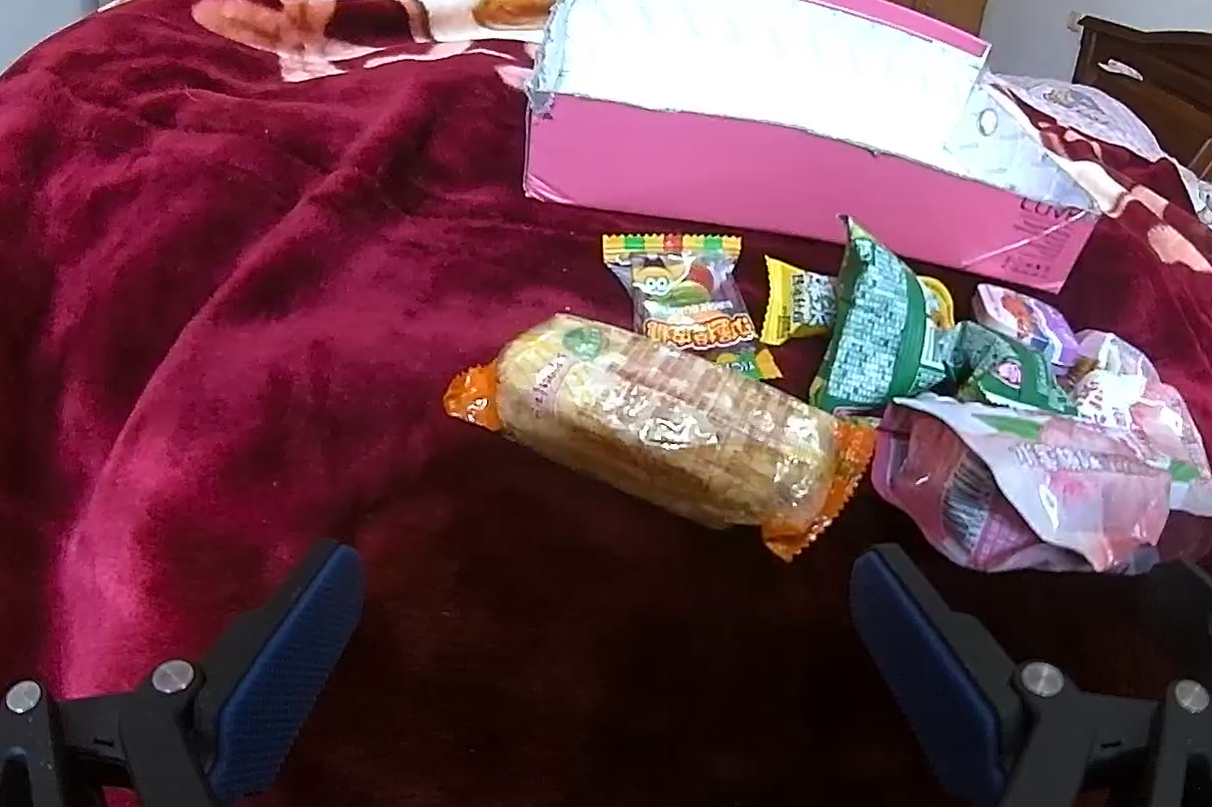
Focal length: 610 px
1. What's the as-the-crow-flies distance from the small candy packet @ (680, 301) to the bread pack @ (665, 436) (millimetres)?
Roughly 67 millimetres in a straight line.
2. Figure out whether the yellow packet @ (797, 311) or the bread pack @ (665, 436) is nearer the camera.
The bread pack, by the look of it.
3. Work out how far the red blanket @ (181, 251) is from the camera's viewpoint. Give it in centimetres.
It's about 18.2 centimetres away.
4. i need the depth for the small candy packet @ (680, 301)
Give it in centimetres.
Somewhere near 19.9 centimetres.
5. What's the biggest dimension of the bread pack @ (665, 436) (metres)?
Estimated 0.096 metres.
